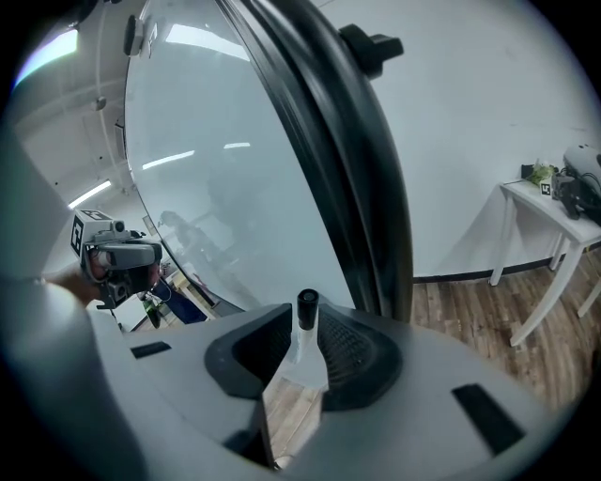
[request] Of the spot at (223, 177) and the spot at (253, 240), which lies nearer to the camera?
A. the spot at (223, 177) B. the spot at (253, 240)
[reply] A. the spot at (223, 177)
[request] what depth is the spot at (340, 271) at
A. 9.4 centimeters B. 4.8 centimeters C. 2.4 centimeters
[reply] A. 9.4 centimeters
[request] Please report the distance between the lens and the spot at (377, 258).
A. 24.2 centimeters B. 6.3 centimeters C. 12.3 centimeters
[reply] B. 6.3 centimeters
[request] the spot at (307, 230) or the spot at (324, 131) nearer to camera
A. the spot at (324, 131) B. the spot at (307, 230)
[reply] A. the spot at (324, 131)
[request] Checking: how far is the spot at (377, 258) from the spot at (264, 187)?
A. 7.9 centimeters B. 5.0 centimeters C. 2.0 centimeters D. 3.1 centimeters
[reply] A. 7.9 centimeters
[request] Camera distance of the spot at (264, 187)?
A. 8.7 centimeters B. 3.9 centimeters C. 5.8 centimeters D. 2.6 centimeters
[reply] A. 8.7 centimeters
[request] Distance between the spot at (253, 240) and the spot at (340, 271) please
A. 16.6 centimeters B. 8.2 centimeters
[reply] B. 8.2 centimeters
